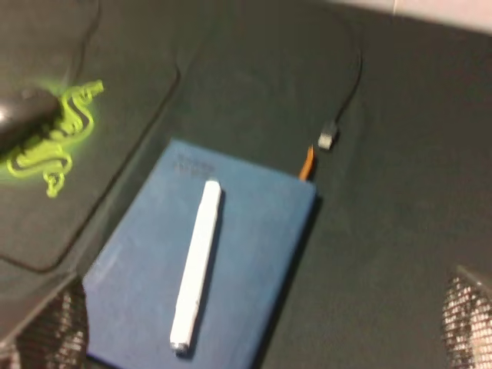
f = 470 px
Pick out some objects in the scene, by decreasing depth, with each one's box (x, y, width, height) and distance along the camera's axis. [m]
1. black computer mouse: [0, 88, 61, 64]; 0.506 m
2. black USB cable: [317, 10, 47, 141]; 0.486 m
3. black mouse pad: [0, 0, 178, 271]; 0.482 m
4. blue notebook: [84, 141, 232, 228]; 0.395 m
5. white marker: [170, 180, 51, 175]; 0.370 m

